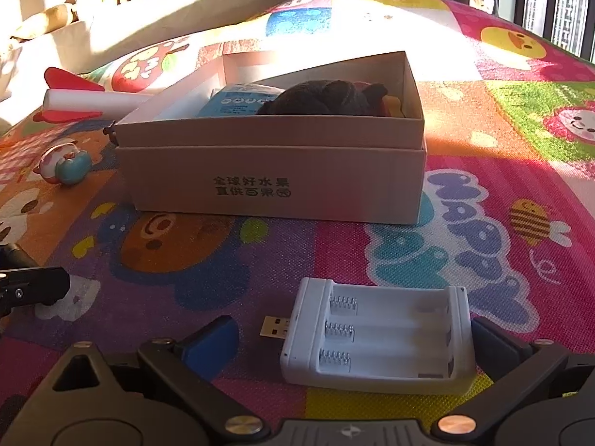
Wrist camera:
The vertical direction in the picture that takes the blue pack to the open cardboard box seen at [273, 178] is down.
The dark plush toy is the target; the vertical direction the white battery charger needs to travel in the image is up.
Pushing the blue pack to the white battery charger moves it, in depth from the camera, closer
